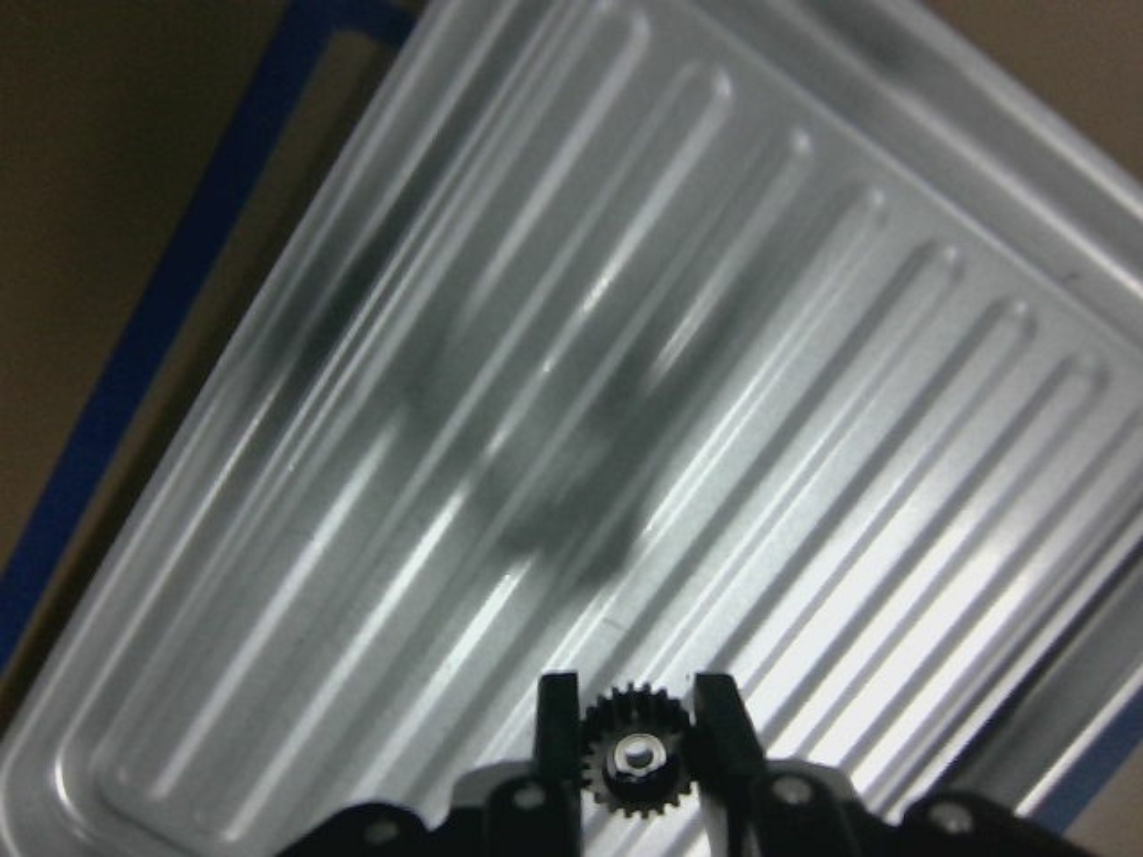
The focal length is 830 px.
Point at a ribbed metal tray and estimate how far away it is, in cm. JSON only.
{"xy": [688, 338], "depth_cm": 17.4}
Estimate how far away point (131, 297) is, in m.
0.175
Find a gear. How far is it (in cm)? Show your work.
Pixel: (636, 731)
Edges: (636, 690), (636, 811)
Size in the image = 811 - 690 = 121 px
True size ~ 1.9 cm
Distance from the camera = focal length * true size / size in the image = 830 * 1.9 / 121 = 13.0 cm
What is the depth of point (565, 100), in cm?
16.5
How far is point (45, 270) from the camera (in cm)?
17.4
